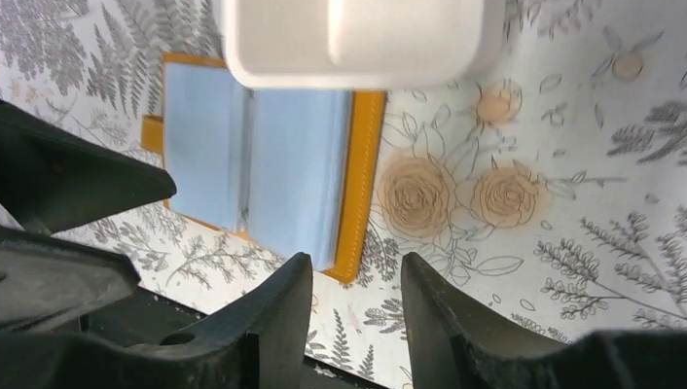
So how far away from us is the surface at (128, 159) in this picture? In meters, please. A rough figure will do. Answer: 0.19
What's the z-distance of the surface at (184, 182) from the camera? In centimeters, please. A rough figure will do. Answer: 27
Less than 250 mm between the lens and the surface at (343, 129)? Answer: yes
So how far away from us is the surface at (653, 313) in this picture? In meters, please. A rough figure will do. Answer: 0.15
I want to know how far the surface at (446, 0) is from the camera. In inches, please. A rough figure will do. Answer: 7
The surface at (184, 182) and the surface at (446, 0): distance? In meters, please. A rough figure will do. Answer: 0.19
